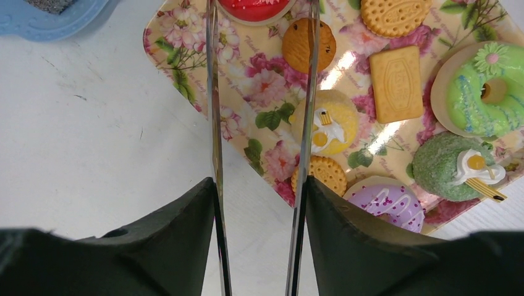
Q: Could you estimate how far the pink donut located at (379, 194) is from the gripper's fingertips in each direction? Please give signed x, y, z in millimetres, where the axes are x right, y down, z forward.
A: (94, 17, 62)
